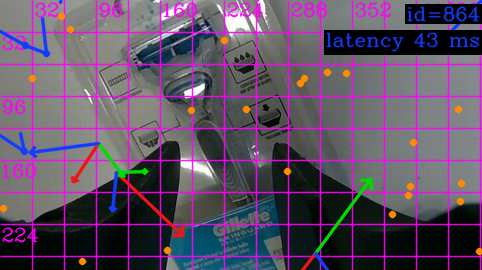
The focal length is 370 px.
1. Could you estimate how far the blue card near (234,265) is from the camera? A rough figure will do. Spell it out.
Seventeen centimetres.
